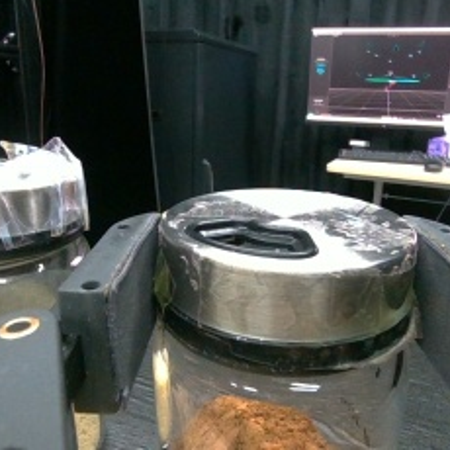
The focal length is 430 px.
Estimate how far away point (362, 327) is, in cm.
7.3
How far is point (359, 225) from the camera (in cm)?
8.9
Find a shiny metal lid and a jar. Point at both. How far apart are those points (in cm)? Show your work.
Shiny metal lid: pixel (321, 270), depth ≈ 6.9 cm
Jar: pixel (284, 337), depth ≈ 7.0 cm
Offset across the image ≈ 1.3 cm
Depth offset = 7.0 - 6.9 = 0.1 cm
Distance = sqrt(offset across the image^2 + depth offset^2) = sqrt(1.3^2 + 0.1^2) = 1.3 cm
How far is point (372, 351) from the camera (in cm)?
7.5
